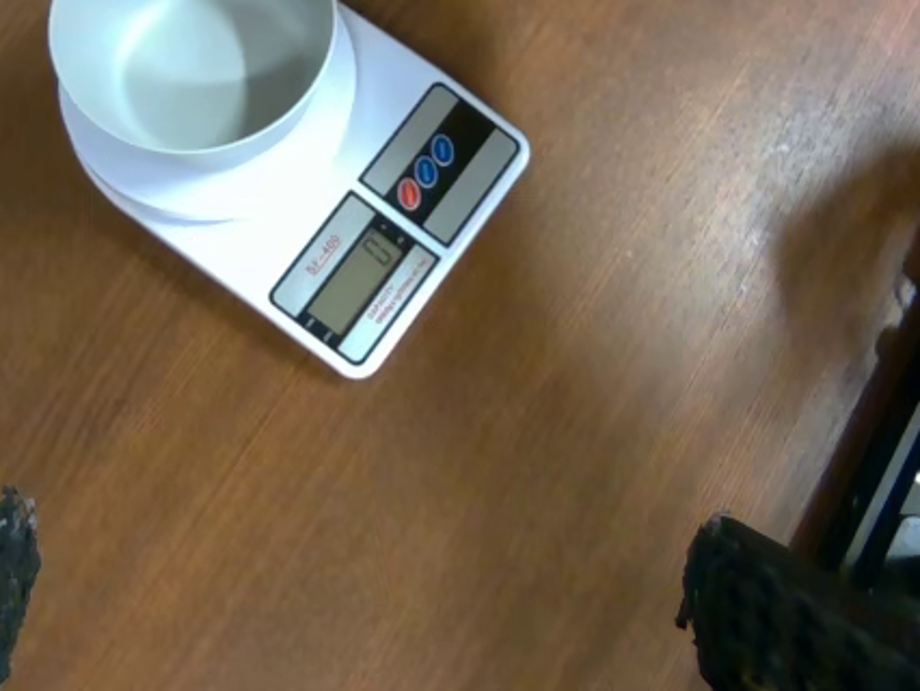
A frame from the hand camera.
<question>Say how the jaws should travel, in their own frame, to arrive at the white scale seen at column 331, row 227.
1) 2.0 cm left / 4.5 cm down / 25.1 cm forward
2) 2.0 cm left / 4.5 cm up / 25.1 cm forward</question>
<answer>1</answer>
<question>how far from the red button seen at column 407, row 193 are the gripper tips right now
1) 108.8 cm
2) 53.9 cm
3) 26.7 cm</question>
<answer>3</answer>
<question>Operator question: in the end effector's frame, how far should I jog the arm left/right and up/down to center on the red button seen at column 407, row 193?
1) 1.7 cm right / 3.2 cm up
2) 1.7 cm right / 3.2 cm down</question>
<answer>2</answer>
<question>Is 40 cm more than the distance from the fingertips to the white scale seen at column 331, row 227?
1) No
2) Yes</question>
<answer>2</answer>
